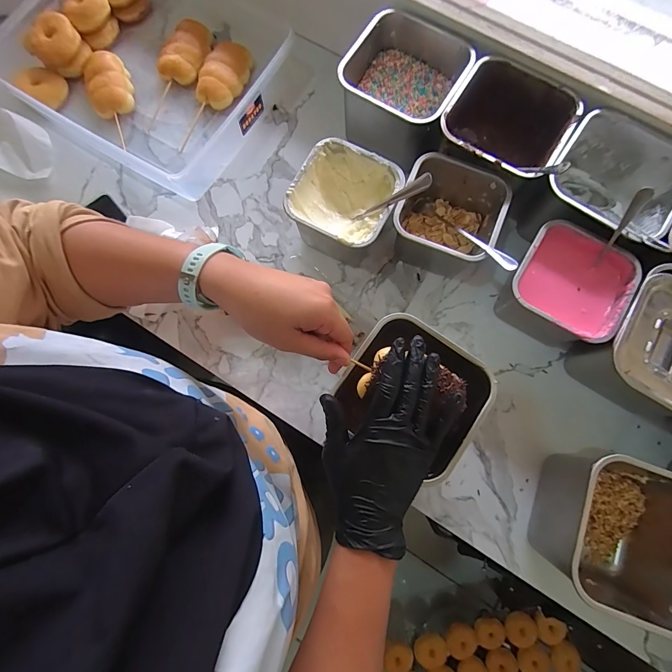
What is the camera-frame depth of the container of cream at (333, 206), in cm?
46.1
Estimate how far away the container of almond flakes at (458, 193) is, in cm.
45.7
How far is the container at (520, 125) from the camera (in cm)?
45.3
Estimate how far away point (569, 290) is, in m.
0.388
